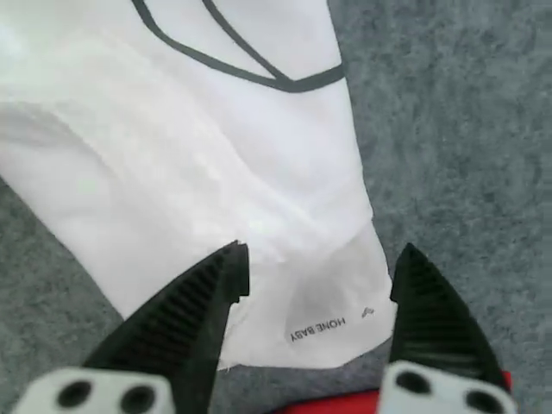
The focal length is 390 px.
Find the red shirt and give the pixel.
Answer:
[345, 404]

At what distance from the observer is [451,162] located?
0.17 m

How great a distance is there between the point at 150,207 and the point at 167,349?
8.8cm

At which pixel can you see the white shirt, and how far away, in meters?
(216, 147), 0.156 meters

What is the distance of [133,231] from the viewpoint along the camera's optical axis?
0.17 meters

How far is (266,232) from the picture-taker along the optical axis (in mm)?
172

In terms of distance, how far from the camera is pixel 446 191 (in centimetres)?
17.5

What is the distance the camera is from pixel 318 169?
0.17 m

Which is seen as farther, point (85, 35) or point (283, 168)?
point (283, 168)

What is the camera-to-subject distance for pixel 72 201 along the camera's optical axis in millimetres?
160

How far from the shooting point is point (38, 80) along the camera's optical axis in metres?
0.14

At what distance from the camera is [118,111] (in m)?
0.15

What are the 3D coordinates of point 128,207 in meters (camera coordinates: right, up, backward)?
(-0.059, -0.002, -0.163)

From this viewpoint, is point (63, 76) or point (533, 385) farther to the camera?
point (533, 385)

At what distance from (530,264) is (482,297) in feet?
0.09

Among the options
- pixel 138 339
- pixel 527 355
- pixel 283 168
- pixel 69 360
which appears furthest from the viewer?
pixel 527 355

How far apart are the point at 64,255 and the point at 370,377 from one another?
6.61 inches

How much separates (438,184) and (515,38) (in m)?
0.06

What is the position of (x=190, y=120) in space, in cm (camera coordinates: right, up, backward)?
(-3.1, 3.2, -15.1)
